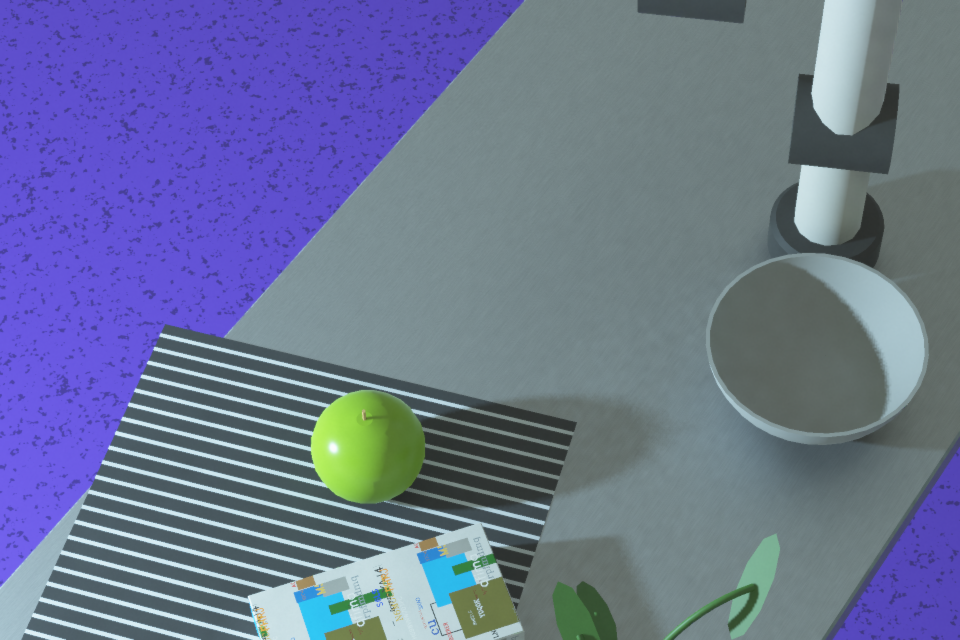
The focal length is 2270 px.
Measured point to point, the bowl @ column 816, row 348 and point column 312, row 445 are 0.38 metres apart.
A string stretched from point column 292, row 619 to point column 772, row 612 would measure 0.33 metres.
The image puts point column 796, row 127 at a depth of 1.59 metres.
As for point column 312, row 445 and point column 144, row 69, the farther away is point column 144, row 69.
The estimated distance from point column 796, row 127 to point column 753, row 214 is 0.18 metres.
The scene depth at the bowl @ column 816, row 348 is 1.68 metres.
The image puts point column 292, row 619 at a depth of 1.53 metres.
